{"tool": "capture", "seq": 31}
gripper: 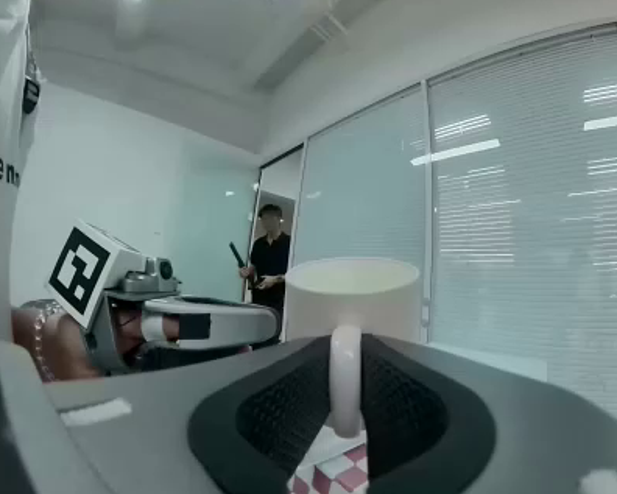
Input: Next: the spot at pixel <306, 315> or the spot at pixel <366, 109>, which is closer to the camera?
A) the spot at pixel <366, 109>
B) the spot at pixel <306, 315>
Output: B) the spot at pixel <306, 315>
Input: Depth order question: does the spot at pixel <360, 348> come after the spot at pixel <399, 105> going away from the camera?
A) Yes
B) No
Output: B) No
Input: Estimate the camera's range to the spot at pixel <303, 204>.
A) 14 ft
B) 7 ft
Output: B) 7 ft
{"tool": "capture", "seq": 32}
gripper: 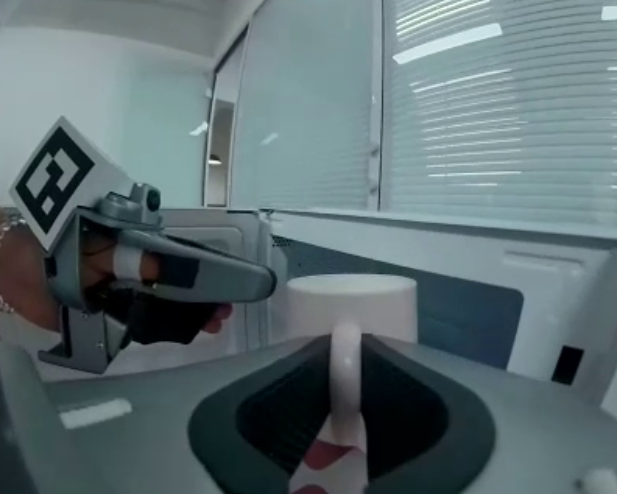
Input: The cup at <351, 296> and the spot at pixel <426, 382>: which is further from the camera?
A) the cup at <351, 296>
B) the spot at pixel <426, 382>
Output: A) the cup at <351, 296>
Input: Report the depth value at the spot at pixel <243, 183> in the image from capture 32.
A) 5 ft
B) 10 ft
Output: A) 5 ft
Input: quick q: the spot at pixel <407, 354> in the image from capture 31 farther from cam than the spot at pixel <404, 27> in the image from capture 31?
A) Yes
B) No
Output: B) No
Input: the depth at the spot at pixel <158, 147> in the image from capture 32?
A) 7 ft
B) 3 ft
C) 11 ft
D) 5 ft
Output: A) 7 ft
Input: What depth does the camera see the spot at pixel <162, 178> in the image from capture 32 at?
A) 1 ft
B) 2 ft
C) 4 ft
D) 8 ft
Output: D) 8 ft
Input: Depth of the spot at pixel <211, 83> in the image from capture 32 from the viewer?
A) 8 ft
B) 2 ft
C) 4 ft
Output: A) 8 ft
